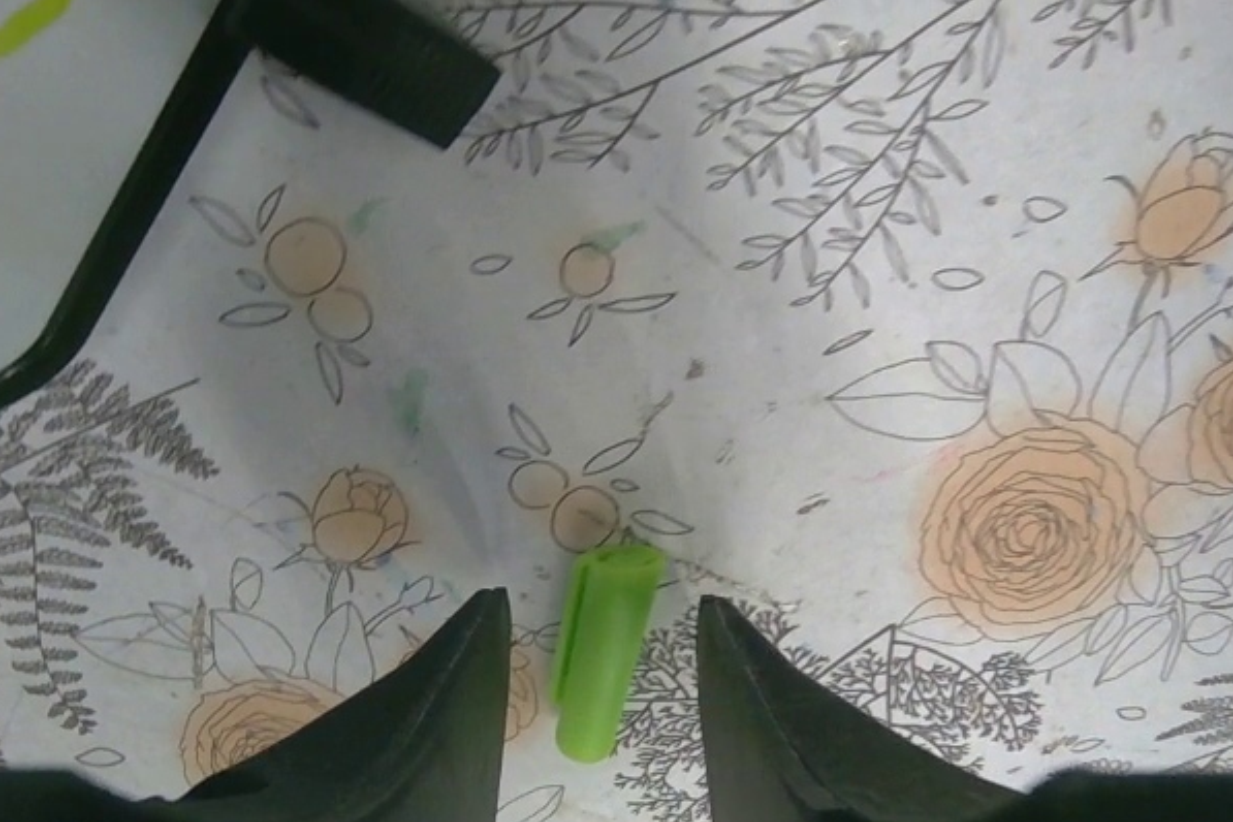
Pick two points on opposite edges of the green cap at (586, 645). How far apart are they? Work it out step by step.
Physical span: about 1.4 cm
Edges: (559, 637), (637, 660)
Span in the image = sqrt((637 - 559)^2 + (660 - 637)^2) = 81 px
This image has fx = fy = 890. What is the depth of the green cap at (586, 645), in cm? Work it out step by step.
Distance = focal length * physical span / span in the image = 890 * 1.4 / 81 = 15.4 cm
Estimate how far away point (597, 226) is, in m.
0.133
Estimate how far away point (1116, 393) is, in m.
0.143
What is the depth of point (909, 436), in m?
0.147
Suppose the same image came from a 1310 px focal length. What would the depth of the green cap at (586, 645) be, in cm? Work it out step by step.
Distance = focal length * physical span / span in the image = 1310 * 1.4 / 81 = 22.6 cm
